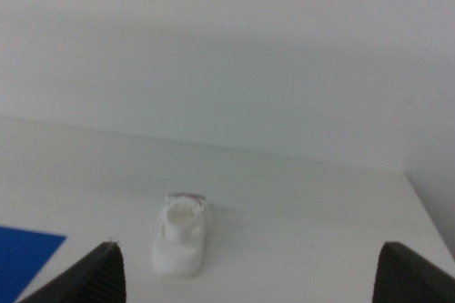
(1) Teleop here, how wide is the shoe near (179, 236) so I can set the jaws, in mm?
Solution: Close to 46 mm.
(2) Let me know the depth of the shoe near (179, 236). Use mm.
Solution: That's 373 mm.
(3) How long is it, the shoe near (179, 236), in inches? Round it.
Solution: Somewhere around 3 in.
